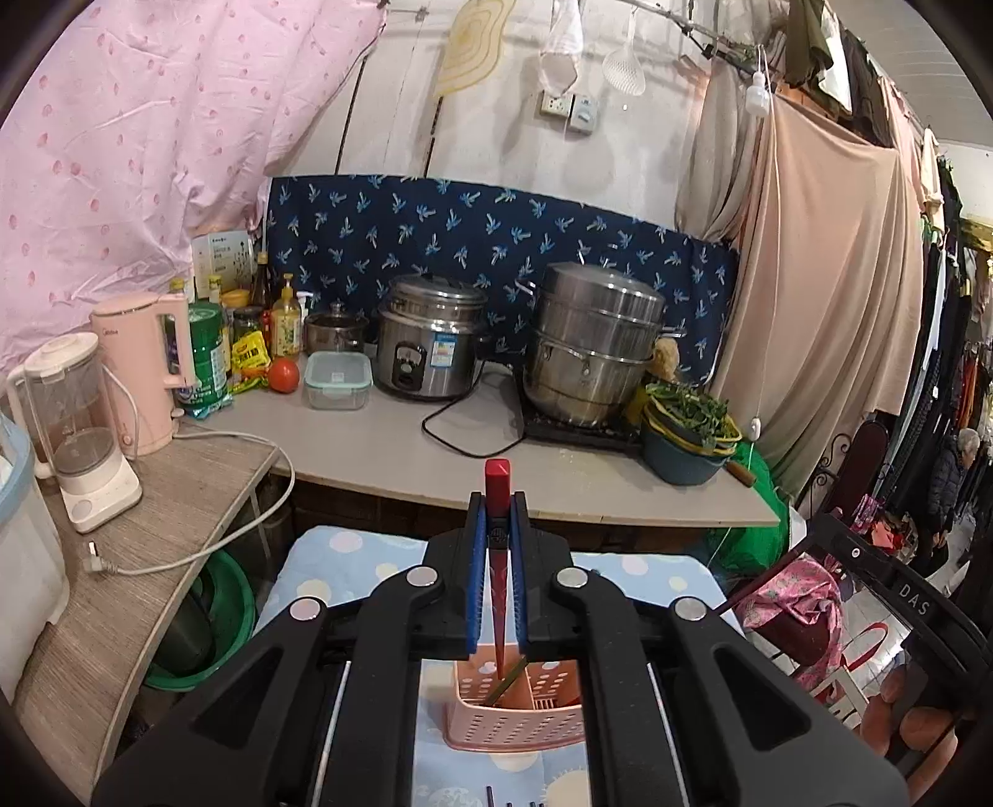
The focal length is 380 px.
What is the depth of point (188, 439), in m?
0.49
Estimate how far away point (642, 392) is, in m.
0.85
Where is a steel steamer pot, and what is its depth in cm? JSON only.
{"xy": [597, 320], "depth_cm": 70.9}
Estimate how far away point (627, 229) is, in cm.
96.4
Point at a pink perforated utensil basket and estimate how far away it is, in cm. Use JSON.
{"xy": [529, 718], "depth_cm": 22.0}
